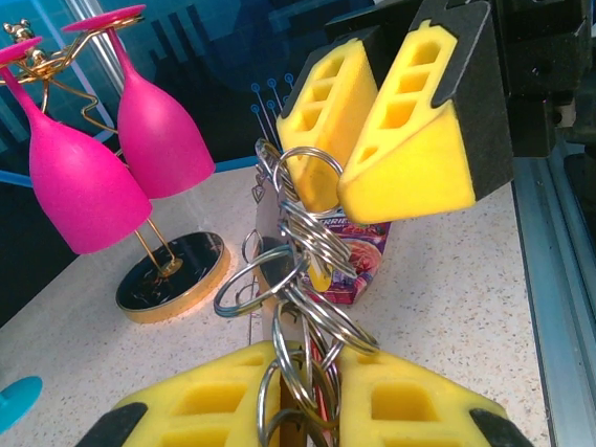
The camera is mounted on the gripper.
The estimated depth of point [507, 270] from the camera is 36.3 cm.
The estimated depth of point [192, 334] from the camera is 44.8 cm.
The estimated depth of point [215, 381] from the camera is 7.3 cm.
